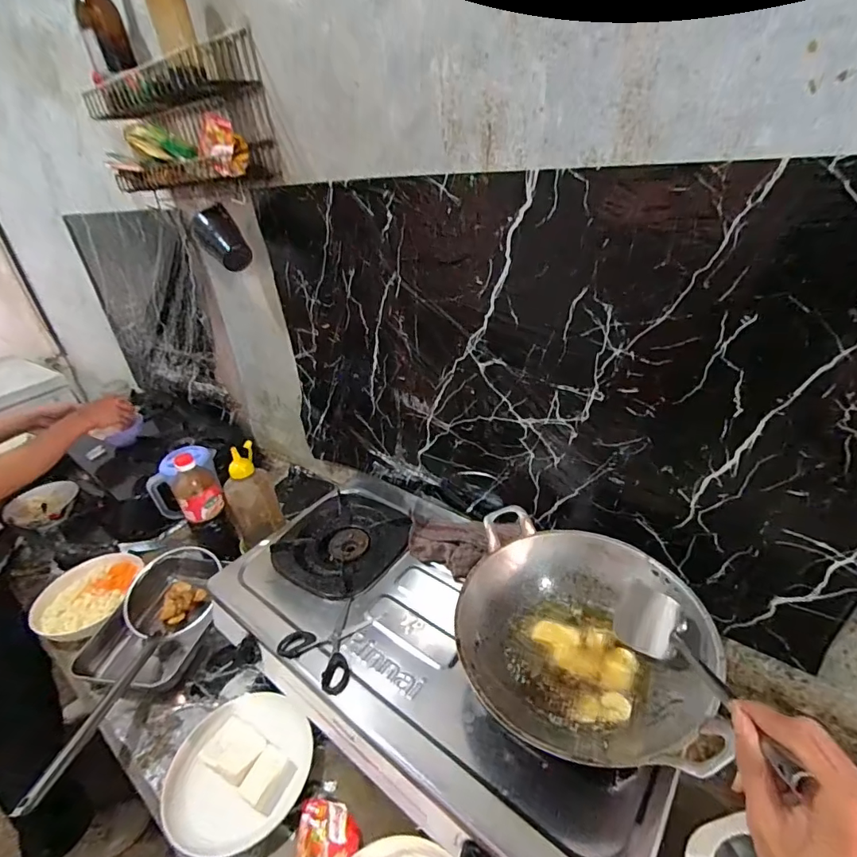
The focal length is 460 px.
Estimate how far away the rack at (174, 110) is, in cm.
78.0
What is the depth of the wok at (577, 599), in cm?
56.2
